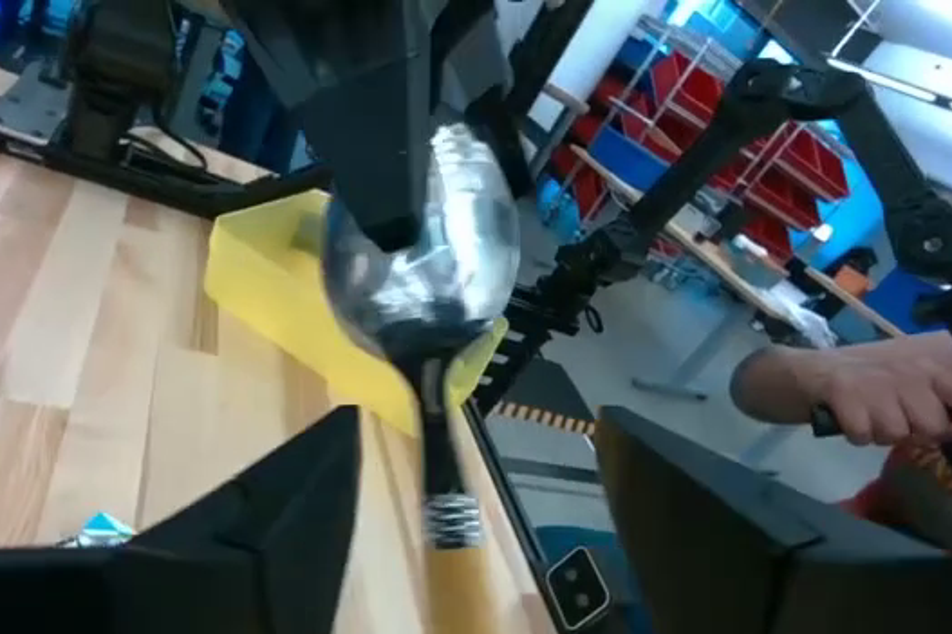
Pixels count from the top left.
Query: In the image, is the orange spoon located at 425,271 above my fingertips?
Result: yes
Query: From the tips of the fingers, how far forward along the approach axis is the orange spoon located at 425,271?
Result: 0.022 m
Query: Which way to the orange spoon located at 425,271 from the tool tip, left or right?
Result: left
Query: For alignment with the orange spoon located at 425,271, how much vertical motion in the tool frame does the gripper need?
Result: 0.025 m up
